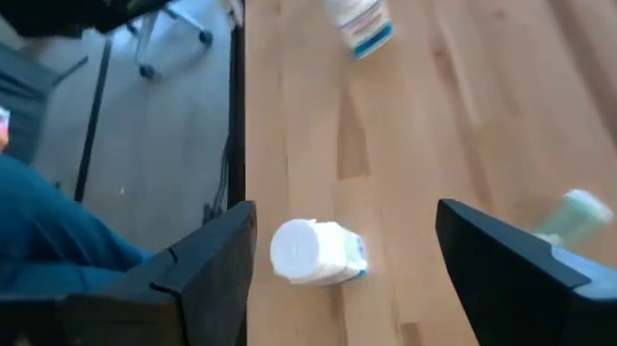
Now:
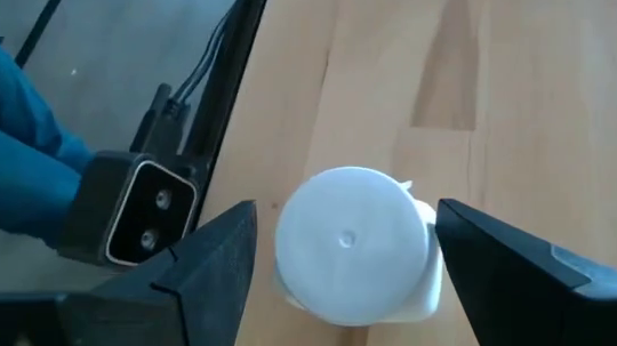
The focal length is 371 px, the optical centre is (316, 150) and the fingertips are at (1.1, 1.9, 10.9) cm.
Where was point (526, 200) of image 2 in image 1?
[402, 208]
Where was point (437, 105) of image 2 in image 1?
[348, 164]
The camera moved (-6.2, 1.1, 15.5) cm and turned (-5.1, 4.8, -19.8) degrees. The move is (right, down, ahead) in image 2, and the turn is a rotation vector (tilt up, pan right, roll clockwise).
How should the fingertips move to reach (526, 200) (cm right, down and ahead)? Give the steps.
Same point in image 1: (402, 208)
Lens distortion: small
With the camera's turn undone = (402, 208) rotated by (5.1, -4.8, 19.8) degrees = (351, 194)
Disparity in x = 351 - 526 = -175 px
Pixels from centre = 351 - 316 = 35 px
Depth = (focal length * move right - pixels from centre * move ahead) / disparity = (371 * (-6.2) - 35 * 15.5) / (-175) = (-2300.2 - 542.5) / (-175) = -2842.7 / (-175) = 16.2 cm
Right of the camera = (x - centre x) * depth / focal length = (526 - 316) * 16.2 / 371 = 9.2 cm
Down from the camera = (y - centre y) * depth / focal length = (200 - 150) * 16.2 / 371 = 2.2 cm
Offset = (right, down, depth) - fingertips = (9.2, 2.2, 16.2) - (1.1, 1.9, 10.9) = (8.1, 0.3, 5.3) cm
Between the fingers? no
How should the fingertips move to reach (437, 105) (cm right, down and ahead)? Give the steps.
Same point in image 1: (348, 164)
Lens distortion: small
With the camera's turn undone = (348, 164) rotated by (5.1, -4.8, 19.8) degrees = (316, 136)
Disparity in x = 316 - 437 = -121 px
Pixels from centre = 316 - 316 = 0 px
Depth = (focal length * move right - pixels from centre * move ahead) / disparity = (371 * (-6.2) - 0 * 15.5) / (-121) = (-2300.2 - 0) / (-121) = -2300.2 / (-121) = 19.0 cm
Right of the camera = (x - centre x) * depth / focal length = (437 - 316) * 19.0 / 371 = 6.2 cm
Down from the camera = (y - centre y) * depth / focal length = (105 - 150) * 19.0 / 371 = -2.3 cm
Offset = (right, down, depth) - fingertips = (6.2, -2.3, 19.0) - (1.1, 1.9, 10.9) = (5.1, -4.2, 8.1) cm
Between the fingers? no
